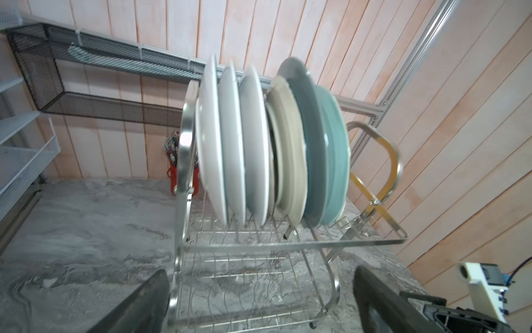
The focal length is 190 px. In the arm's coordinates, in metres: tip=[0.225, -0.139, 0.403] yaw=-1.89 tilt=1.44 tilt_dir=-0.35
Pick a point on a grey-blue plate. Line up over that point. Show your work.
Grey-blue plate: at (292, 70)
Where the gripper would land: below the image
Error right in the image: about 0.021 m
Error up in the image: about 0.187 m
Image right, in the arm's axes = (cos(yaw), sin(yaw)) = (cos(-1.89), sin(-1.89)) = (-0.314, -0.949)
Image up, in the arm's axes = (-sin(yaw), cos(yaw)) = (0.949, -0.314)
Move = error right * image right + error up * image up = 0.021 * (-0.314, -0.949) + 0.187 * (0.949, -0.314) = (0.171, -0.079) m
Target = tip + move = (0.225, -0.139) + (0.171, -0.079) = (0.396, -0.218) m
Length of the move = sqrt(0.171^2 + (-0.079)^2) = 0.188 m
Already lined up (within 0.02 m)? 0.188 >= 0.02, so no
